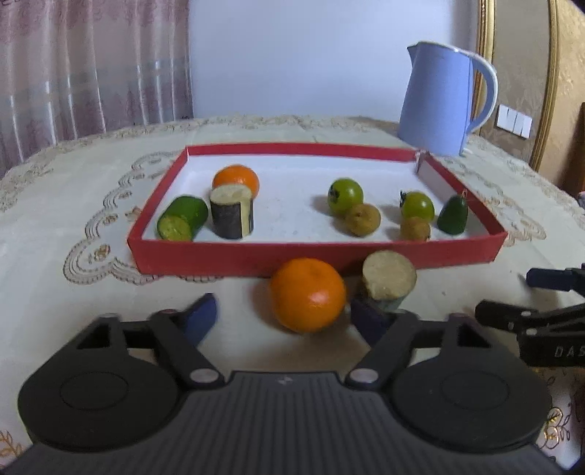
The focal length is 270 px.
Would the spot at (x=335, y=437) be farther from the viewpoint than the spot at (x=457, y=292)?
No
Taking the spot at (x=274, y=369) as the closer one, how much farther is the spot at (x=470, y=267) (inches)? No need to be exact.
3 inches
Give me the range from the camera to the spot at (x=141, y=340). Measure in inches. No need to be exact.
3 inches
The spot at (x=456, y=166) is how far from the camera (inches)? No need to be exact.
17 inches
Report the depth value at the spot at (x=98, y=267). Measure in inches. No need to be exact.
7 inches
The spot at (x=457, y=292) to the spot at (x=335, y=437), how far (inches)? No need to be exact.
7 inches
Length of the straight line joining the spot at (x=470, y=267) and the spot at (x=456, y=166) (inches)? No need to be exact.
12 inches
